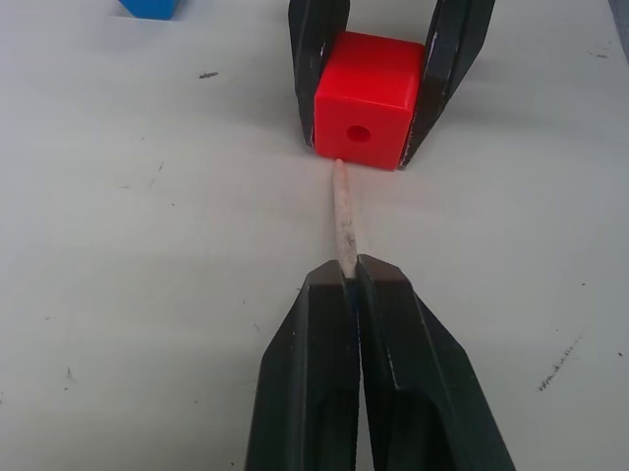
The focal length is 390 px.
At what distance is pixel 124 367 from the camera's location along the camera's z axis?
101 millimetres

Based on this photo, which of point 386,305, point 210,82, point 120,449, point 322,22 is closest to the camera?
point 386,305

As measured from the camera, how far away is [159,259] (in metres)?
0.12

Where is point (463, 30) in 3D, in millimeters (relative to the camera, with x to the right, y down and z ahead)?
(43, -58, 109)

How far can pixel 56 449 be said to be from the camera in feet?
0.30

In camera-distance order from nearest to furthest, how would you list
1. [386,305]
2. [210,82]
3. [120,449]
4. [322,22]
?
[386,305] → [120,449] → [322,22] → [210,82]

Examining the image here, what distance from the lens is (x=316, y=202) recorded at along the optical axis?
0.405ft

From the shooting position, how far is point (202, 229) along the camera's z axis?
12.0 centimetres

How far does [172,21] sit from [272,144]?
0.09m

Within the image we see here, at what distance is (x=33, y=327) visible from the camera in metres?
0.11

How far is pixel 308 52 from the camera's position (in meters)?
0.12

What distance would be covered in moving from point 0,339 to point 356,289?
10.1 cm

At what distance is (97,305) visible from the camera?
11.0 cm

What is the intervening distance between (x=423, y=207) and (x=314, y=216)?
3.4 centimetres

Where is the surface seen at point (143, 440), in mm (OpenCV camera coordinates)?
(-41, 50, 93)

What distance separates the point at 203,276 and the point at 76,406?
0.149 ft

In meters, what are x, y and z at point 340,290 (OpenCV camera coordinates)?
(0.005, 0.011, 0.075)

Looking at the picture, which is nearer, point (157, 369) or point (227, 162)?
point (157, 369)

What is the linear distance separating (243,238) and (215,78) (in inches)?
2.94

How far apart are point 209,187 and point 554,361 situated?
113mm

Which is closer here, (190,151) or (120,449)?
(120,449)

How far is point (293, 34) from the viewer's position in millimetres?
119

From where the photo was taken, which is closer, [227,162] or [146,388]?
[146,388]
